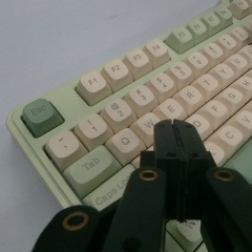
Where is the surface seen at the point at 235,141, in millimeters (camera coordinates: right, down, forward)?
(66, 9, 132)

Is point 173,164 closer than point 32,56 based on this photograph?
Yes

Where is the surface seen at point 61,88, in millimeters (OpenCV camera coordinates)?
(-43, -25, 157)

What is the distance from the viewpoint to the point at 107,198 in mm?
114

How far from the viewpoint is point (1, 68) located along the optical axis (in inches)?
8.37

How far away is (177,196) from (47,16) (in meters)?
0.26

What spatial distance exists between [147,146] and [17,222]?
8.7 centimetres

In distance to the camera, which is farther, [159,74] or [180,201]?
[159,74]

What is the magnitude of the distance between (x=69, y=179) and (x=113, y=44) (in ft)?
0.51

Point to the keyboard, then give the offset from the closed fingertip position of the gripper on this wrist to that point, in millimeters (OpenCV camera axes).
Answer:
[219, 88], offset (47, -35, 47)

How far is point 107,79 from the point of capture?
0.15m

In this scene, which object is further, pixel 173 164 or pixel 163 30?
pixel 163 30

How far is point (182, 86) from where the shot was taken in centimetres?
15.8

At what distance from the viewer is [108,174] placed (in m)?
0.12

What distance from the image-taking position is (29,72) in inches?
8.24

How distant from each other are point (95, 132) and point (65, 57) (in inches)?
4.68

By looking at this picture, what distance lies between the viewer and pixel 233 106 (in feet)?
0.48

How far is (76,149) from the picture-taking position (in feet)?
0.41
